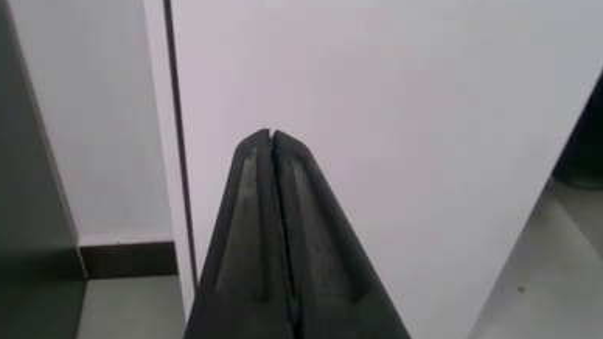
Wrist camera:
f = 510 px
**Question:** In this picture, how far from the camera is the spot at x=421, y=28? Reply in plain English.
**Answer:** 25 cm from the camera.

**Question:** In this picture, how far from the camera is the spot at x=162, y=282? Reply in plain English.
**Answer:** 70 cm from the camera.

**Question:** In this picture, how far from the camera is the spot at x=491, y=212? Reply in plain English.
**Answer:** 35 cm from the camera.

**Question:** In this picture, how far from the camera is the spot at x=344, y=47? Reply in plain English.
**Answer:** 25 cm from the camera.

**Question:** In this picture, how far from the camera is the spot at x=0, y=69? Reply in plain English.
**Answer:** 42 cm from the camera.

